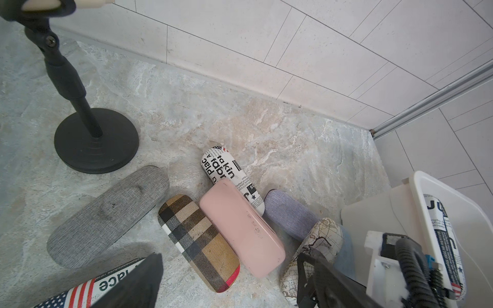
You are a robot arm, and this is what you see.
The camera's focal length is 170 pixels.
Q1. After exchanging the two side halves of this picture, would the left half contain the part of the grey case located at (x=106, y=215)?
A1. No

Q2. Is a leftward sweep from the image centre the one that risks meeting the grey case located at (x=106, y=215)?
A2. Yes

